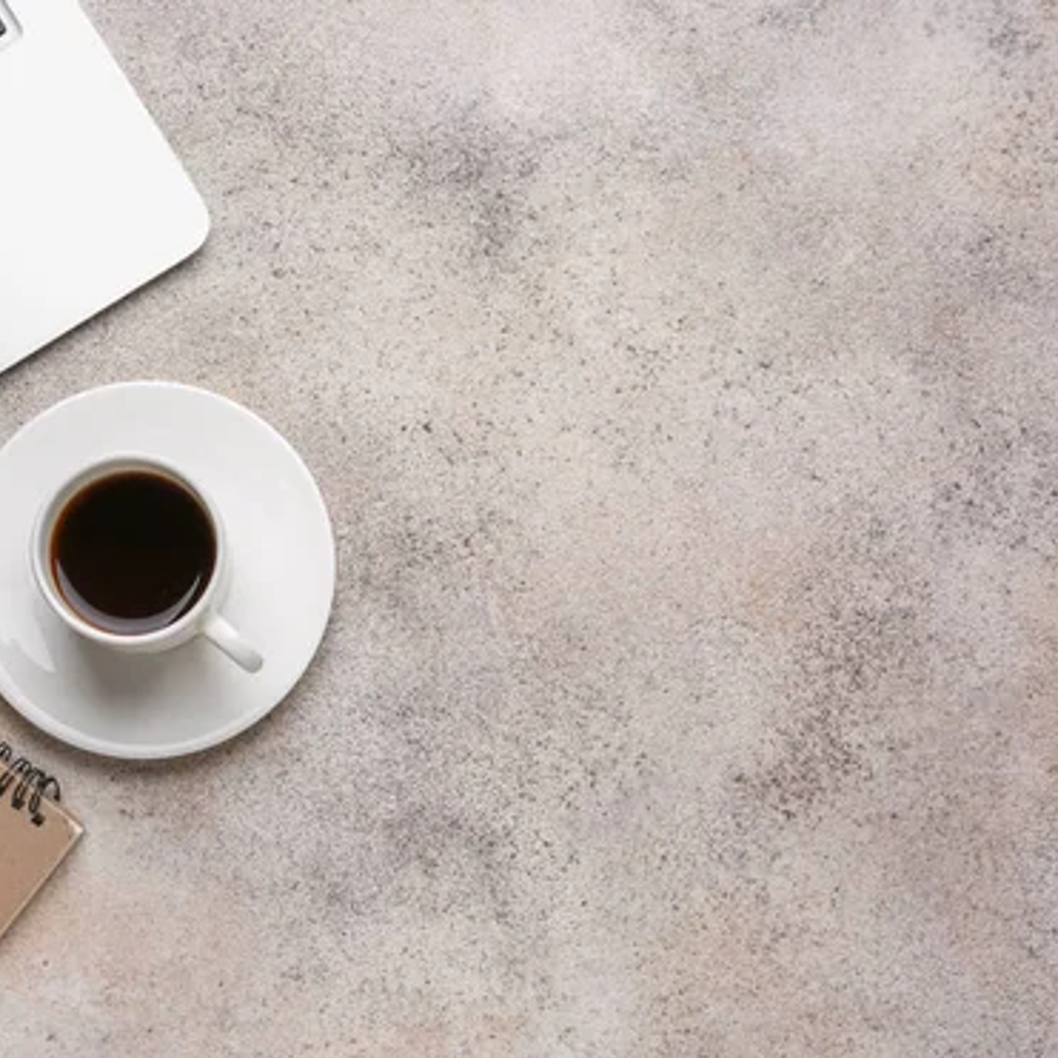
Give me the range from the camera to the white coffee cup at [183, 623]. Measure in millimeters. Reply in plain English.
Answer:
Along the camera's viewing axis, the white coffee cup at [183, 623] is 795 mm out.
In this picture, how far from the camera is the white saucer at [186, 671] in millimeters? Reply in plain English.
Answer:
The camera depth at the white saucer at [186, 671] is 838 mm.
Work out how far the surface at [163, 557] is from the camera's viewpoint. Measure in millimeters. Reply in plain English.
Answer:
The z-distance from the camera to the surface at [163, 557] is 824 mm.
